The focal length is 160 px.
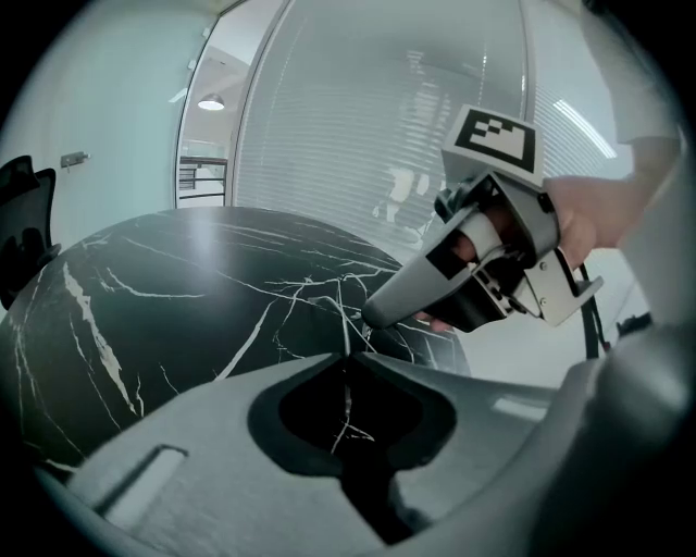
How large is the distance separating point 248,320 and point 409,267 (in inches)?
6.09

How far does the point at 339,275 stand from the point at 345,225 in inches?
15.26

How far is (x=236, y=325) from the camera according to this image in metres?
0.136

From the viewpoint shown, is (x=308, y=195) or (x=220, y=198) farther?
(x=220, y=198)

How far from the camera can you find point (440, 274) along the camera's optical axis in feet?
0.303

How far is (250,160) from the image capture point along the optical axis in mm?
607

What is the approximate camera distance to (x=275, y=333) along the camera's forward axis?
143 millimetres

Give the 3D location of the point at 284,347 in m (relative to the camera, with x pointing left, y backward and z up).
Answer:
(0.056, -0.134, -0.065)

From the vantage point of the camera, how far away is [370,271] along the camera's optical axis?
12.33 inches

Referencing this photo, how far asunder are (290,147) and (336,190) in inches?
10.80

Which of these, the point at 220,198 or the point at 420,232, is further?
the point at 220,198

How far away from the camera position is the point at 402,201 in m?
0.515

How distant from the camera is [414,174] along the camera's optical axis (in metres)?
0.467

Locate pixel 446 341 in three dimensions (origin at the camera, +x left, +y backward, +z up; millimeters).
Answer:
(-131, -189, -88)

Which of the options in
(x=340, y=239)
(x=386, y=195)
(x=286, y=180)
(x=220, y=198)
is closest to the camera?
(x=340, y=239)

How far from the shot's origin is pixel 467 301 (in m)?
0.116

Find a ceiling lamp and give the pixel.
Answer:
(212, 103)

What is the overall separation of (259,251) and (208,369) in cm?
21.5
